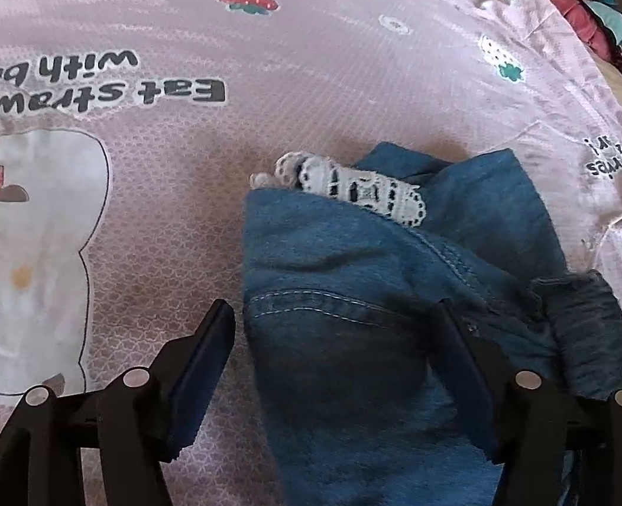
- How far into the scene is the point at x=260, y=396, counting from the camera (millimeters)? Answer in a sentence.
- It's roughly 104 mm from the lens.
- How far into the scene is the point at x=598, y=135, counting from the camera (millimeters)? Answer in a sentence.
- It's roughly 312 mm from the lens.
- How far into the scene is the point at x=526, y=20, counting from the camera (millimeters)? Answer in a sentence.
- It's roughly 422 mm from the lens.
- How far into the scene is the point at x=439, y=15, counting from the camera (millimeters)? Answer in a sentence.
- It's roughly 363 mm from the lens.
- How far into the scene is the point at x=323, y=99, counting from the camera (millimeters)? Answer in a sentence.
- It's roughly 219 mm from the lens.
